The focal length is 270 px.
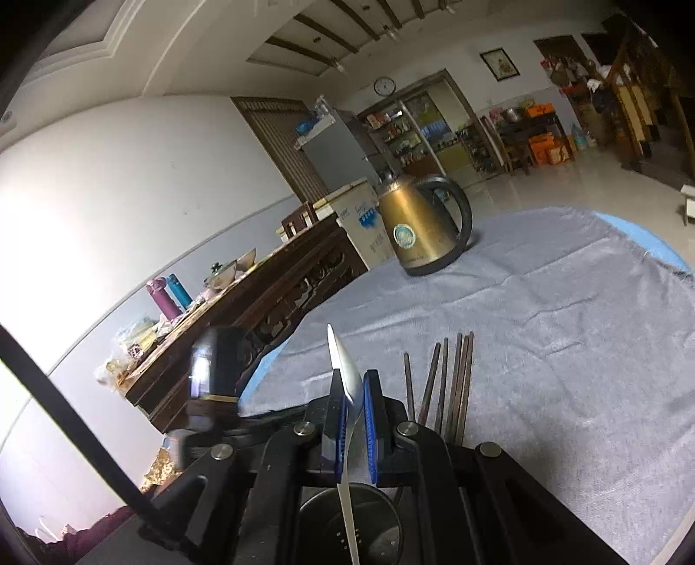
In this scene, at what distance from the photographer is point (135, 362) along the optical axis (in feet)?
2.876

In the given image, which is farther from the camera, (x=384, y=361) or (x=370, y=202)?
(x=370, y=202)

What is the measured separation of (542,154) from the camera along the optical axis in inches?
104.80

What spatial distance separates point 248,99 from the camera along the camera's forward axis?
7.404 ft

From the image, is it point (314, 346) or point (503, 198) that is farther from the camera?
point (503, 198)

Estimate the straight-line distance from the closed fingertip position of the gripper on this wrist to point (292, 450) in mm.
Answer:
62

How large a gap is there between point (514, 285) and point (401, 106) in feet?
15.364

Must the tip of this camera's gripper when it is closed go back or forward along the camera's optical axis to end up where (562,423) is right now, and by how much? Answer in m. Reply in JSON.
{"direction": "forward", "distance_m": 0.032}

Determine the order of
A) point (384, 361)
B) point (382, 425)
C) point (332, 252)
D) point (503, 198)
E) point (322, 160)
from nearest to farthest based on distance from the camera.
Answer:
1. point (382, 425)
2. point (384, 361)
3. point (332, 252)
4. point (503, 198)
5. point (322, 160)

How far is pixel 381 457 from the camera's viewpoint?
74mm

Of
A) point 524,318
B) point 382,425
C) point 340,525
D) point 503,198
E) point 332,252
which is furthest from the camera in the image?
point 503,198

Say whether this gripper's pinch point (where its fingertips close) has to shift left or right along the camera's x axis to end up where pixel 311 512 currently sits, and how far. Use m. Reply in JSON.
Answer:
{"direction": "left", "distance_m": 0.027}

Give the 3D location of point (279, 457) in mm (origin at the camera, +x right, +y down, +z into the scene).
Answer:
(-21, 44, 67)

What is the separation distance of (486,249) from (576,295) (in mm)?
262

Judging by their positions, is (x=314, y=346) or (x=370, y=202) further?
(x=370, y=202)

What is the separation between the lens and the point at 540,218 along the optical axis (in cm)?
46.3

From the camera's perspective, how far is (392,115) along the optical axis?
3.723 m

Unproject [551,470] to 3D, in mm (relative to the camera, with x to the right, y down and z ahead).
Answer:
(158, 130, 136)

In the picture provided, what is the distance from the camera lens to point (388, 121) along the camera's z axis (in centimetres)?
379.7

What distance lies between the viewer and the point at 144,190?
1.241 metres

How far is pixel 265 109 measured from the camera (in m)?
2.479

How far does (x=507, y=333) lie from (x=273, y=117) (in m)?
3.453

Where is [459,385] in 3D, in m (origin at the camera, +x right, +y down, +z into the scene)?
(0.121, 0.089, 0.274)

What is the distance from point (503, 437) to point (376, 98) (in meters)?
4.938

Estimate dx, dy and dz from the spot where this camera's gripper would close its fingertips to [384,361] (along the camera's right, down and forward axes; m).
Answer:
(0.048, 0.047, 0.266)

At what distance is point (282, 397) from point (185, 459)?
13.70 inches
